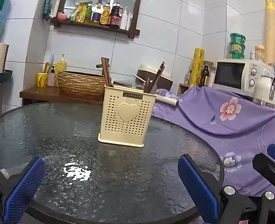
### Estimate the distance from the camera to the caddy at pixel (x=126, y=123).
17.6 in

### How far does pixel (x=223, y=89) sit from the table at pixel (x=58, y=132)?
45.4 in

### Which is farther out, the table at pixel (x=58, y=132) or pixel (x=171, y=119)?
Pixel (x=171, y=119)

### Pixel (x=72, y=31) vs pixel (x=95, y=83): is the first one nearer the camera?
No

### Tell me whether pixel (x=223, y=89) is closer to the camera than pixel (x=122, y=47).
Yes

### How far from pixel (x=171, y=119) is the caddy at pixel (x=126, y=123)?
24.7 in

